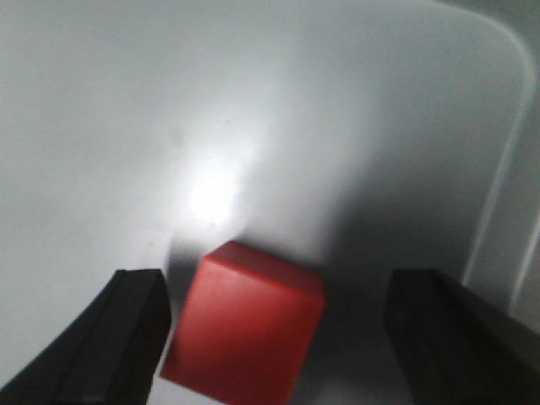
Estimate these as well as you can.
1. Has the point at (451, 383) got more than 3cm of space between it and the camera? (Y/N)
Y
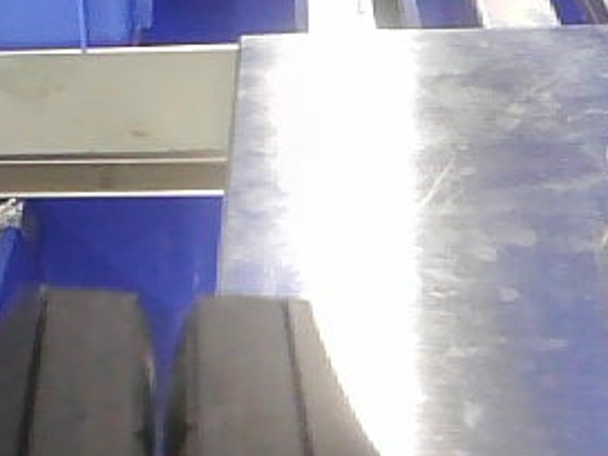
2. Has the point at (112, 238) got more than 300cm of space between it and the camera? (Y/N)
N
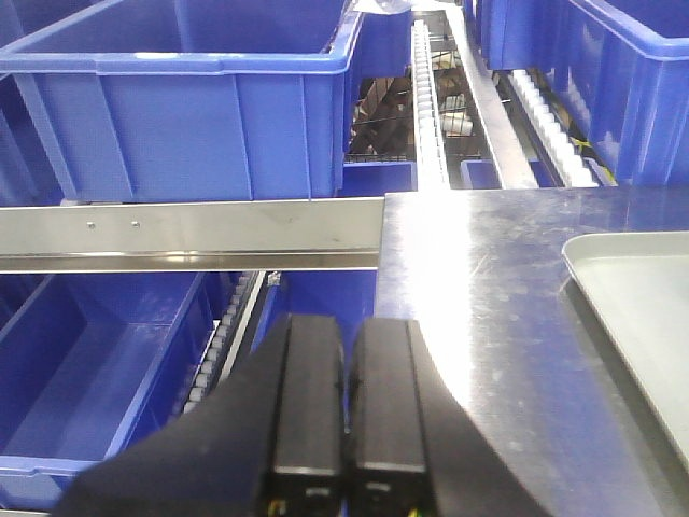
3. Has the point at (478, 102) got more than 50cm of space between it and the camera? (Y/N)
Y
